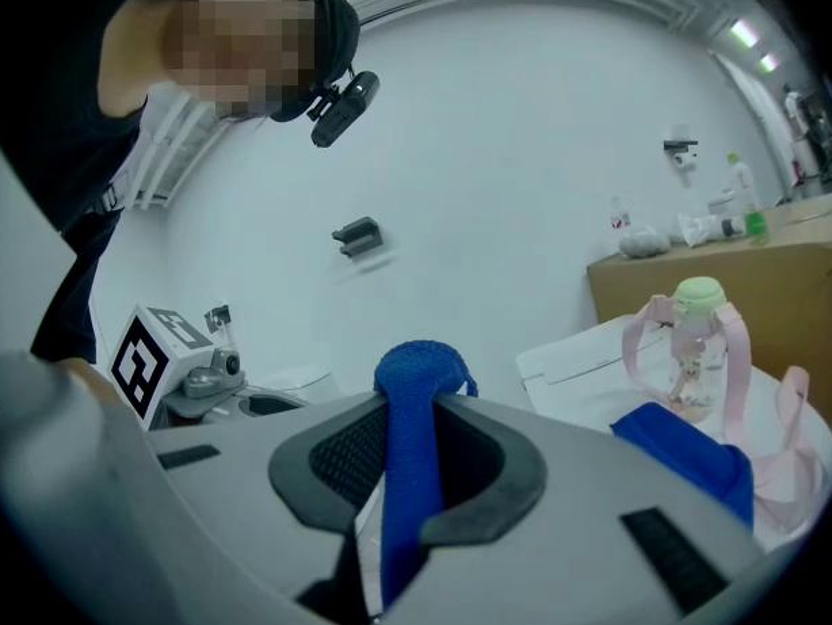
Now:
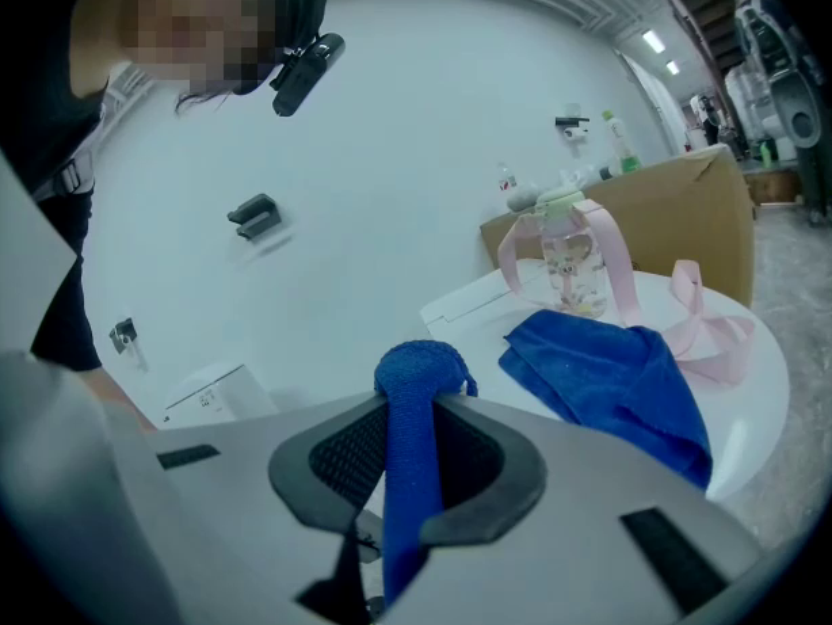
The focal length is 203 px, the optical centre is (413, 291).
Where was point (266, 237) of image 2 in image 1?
[367, 257]
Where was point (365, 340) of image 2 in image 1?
hidden
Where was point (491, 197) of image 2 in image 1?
[600, 233]
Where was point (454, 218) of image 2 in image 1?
[559, 256]
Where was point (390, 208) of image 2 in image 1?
[493, 240]
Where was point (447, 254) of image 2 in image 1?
[548, 294]
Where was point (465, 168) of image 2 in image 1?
[573, 200]
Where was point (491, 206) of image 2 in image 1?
[600, 243]
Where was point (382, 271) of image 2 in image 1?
[478, 306]
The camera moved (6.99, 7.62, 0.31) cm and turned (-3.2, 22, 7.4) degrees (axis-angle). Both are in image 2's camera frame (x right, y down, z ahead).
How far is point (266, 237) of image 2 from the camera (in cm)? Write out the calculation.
In image 1: (367, 257)
Lens distortion: too large to triangulate
Estimated depth ≈ 69.6 cm
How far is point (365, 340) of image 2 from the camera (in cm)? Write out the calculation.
In image 1: hidden, so can't triangulate
Estimated depth ≈ 81.1 cm
